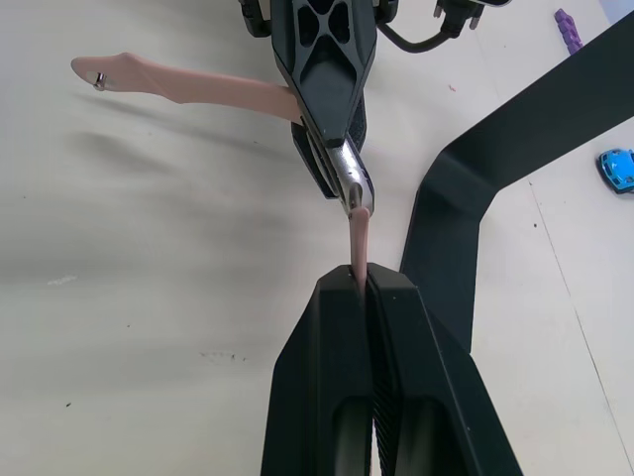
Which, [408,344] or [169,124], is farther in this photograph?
[169,124]

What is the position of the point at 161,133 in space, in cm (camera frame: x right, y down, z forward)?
(-7.8, -5.1, 19.4)

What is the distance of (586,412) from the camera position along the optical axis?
10.61 inches

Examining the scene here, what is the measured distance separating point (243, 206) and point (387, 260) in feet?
0.302

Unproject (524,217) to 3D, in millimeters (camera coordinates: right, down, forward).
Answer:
(170, -14, 316)

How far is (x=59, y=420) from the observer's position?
0.137 meters

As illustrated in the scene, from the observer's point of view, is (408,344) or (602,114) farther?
(602,114)

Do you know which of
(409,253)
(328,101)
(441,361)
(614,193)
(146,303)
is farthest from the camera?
(614,193)

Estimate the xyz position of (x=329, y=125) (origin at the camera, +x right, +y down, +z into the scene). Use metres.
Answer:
(0.003, -0.028, 0.100)

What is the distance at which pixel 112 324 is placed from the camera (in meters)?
0.154

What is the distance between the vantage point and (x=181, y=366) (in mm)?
161

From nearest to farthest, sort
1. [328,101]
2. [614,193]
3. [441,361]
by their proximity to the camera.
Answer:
[441,361] → [328,101] → [614,193]

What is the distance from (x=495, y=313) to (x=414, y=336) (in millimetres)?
223

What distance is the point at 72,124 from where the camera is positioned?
17.4 centimetres

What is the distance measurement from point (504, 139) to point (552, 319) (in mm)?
144

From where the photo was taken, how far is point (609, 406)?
0.926 feet

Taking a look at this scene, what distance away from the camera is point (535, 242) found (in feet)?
1.025

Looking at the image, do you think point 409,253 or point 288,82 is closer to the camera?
point 288,82

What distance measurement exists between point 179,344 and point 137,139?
10.0 centimetres

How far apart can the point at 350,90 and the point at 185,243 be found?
0.364 ft

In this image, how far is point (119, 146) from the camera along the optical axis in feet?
0.595

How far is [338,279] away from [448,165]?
0.712 ft

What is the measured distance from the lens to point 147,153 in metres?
0.187
